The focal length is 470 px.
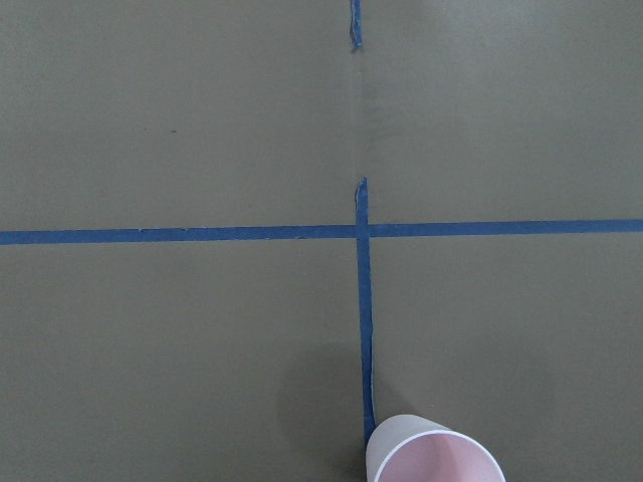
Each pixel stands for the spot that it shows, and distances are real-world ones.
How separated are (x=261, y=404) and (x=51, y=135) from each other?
259 millimetres

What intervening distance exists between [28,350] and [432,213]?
1.033ft

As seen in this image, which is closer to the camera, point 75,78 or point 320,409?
point 320,409

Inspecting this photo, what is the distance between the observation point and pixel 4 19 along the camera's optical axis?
0.368 meters

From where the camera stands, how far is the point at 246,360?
1.120 feet

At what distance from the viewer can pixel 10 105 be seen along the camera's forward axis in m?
0.359

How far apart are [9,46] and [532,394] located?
0.483 meters

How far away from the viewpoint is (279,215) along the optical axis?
0.356 metres

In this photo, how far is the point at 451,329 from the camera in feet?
1.149

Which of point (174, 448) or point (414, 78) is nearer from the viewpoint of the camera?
point (174, 448)

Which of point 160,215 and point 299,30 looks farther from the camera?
point 299,30

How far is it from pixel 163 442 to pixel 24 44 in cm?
32.4

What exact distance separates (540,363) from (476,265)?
3.37 inches

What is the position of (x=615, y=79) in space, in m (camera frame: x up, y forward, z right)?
(0.135, 0.382, 0.241)

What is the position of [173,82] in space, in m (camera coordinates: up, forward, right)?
(0.126, 0.367, -0.117)

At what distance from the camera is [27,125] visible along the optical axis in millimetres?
358

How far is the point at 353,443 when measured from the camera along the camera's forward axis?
337mm

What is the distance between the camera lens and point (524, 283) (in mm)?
357

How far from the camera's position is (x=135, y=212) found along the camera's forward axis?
35.2 cm

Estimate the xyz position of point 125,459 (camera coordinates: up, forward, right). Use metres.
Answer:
(-0.152, 0.329, -0.139)

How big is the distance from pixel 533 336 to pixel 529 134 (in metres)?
0.160
